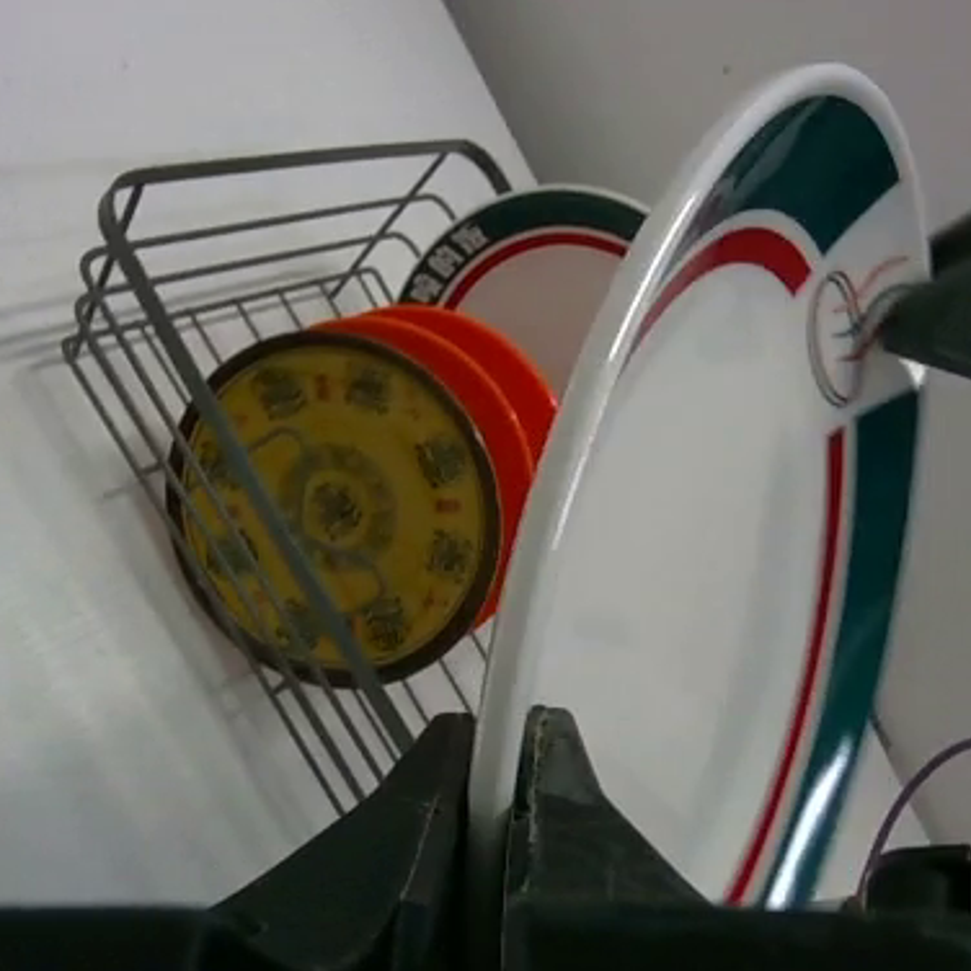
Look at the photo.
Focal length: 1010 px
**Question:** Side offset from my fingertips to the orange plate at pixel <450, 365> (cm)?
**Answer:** 2.4 cm to the left

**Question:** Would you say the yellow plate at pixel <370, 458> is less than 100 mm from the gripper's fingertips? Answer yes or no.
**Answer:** no

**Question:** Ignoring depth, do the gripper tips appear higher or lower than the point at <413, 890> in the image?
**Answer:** higher

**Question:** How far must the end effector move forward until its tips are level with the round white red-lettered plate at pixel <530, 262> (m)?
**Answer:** 0.367 m

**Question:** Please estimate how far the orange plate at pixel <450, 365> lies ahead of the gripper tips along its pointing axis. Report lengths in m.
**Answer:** 0.260 m

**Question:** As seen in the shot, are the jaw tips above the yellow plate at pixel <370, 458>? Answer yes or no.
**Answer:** no

